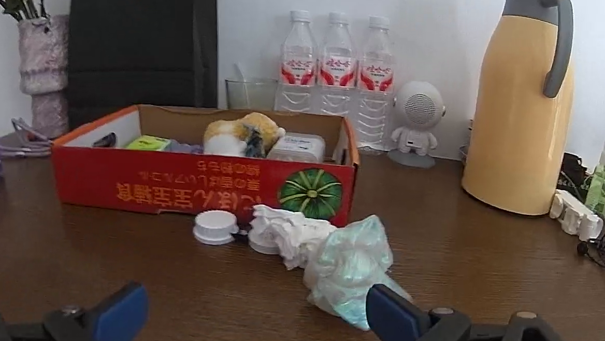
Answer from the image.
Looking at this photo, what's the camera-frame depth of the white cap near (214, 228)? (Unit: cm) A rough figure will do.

34cm

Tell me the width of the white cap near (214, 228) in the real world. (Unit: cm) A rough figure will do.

4cm

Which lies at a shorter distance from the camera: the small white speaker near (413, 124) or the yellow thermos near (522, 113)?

the yellow thermos

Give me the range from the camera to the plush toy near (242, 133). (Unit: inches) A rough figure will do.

19in

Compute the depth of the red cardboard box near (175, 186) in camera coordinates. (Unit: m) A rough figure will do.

0.37m

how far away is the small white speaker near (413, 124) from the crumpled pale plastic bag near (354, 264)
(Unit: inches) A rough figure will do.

16in

